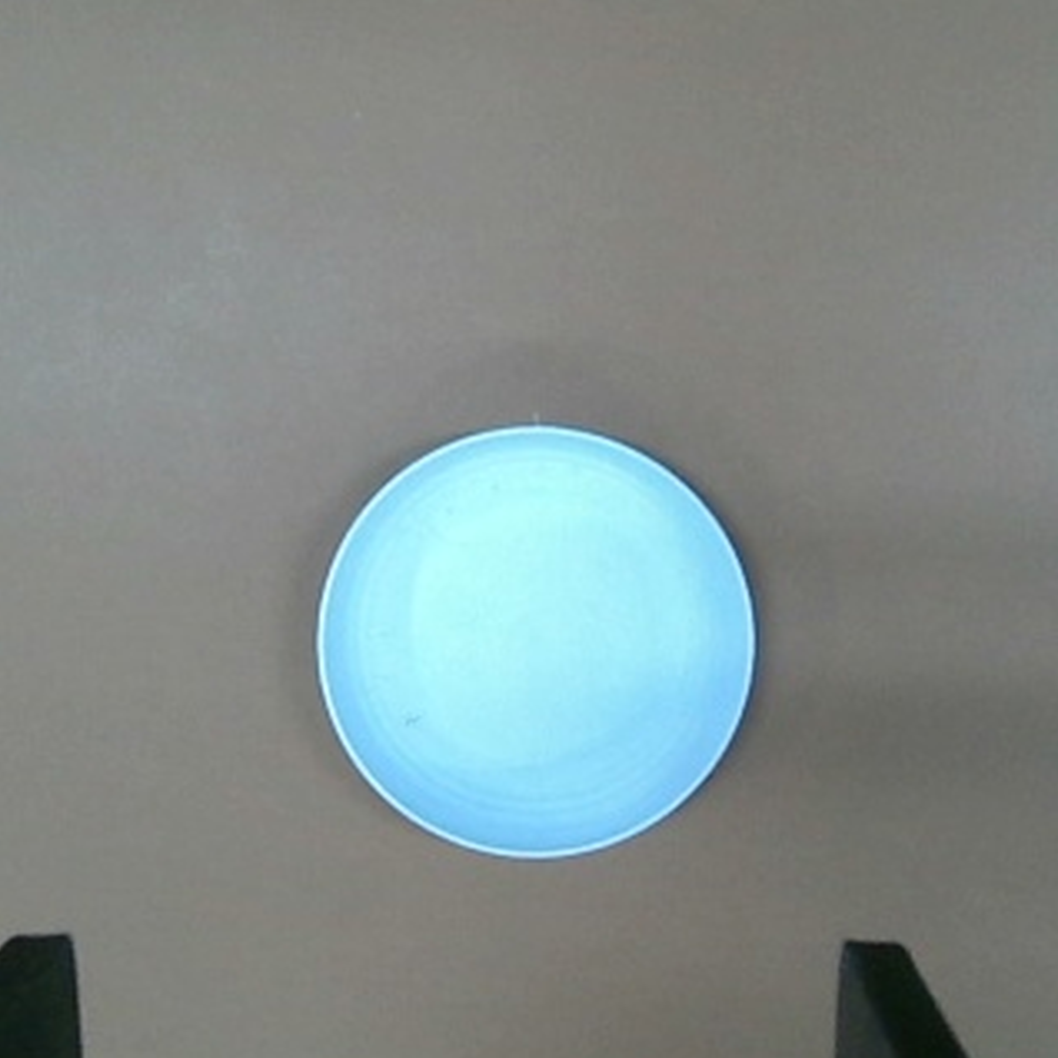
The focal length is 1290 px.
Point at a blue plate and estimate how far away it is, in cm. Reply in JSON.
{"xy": [540, 640], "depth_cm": 61.1}
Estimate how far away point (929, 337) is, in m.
0.604
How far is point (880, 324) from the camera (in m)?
0.603
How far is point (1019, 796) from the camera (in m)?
0.624
